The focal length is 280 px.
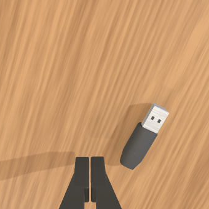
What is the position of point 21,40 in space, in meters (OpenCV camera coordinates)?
(-0.040, -0.030, 0.132)

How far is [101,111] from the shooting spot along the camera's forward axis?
142 millimetres

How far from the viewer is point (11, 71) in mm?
136

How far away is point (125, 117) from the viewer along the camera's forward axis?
0.468 feet

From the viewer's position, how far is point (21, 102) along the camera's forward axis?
140mm

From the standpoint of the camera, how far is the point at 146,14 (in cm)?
12.9

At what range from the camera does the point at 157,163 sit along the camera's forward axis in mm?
150

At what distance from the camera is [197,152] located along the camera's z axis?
0.148 metres

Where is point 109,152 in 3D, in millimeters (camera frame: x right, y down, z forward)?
(3, 26, 148)

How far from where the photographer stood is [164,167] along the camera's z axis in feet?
0.494

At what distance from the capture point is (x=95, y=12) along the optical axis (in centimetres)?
12.9

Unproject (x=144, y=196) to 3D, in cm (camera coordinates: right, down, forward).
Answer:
(2.3, 5.2, 15.5)
